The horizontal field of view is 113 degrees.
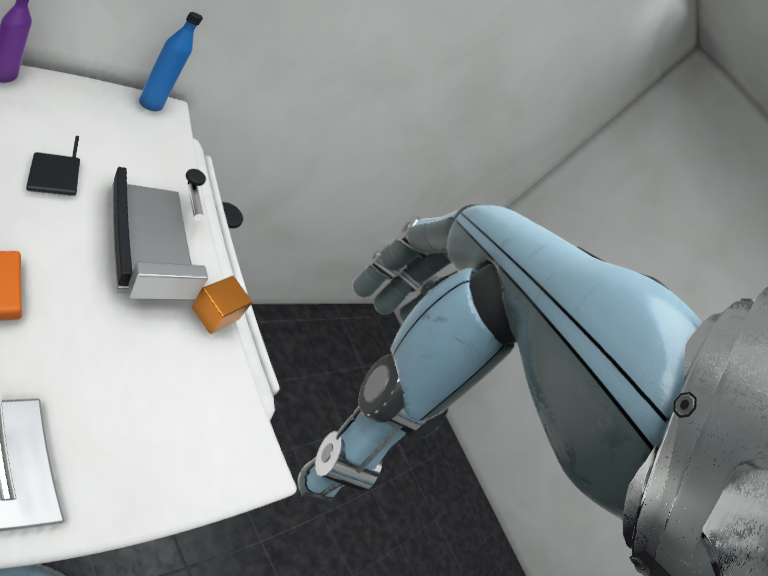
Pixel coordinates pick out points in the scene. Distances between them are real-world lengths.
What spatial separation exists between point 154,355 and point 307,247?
3.889 ft

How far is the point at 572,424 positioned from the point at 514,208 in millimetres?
2134

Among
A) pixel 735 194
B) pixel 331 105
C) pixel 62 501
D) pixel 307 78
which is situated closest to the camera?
pixel 62 501

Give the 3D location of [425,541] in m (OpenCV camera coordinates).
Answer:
(0.199, 1.215, 1.581)

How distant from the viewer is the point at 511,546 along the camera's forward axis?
6.291 ft

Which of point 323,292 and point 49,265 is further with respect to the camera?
point 323,292

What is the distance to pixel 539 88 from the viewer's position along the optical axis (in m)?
1.262

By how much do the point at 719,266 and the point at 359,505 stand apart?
6.458 feet

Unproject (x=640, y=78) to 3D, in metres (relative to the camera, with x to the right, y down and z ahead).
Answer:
(1.254, -1.024, 1.413)

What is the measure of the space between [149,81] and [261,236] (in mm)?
804

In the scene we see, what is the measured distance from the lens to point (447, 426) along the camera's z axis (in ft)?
7.278

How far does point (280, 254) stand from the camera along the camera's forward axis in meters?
1.528

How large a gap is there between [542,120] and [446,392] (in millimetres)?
1673

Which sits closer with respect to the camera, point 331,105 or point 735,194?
point 331,105

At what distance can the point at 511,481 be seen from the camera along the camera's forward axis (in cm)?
196.7

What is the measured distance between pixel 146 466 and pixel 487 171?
1.664 metres

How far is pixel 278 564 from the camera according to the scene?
1.105 meters

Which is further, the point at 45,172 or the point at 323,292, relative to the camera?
the point at 323,292

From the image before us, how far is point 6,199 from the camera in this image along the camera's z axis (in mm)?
341

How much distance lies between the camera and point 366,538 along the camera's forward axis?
140.5 centimetres

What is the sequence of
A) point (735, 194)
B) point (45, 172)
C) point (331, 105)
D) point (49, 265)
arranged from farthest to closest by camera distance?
point (735, 194), point (331, 105), point (45, 172), point (49, 265)

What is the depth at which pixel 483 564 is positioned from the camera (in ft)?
5.568

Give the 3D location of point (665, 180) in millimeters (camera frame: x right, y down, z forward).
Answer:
(1371, -524, 1495)
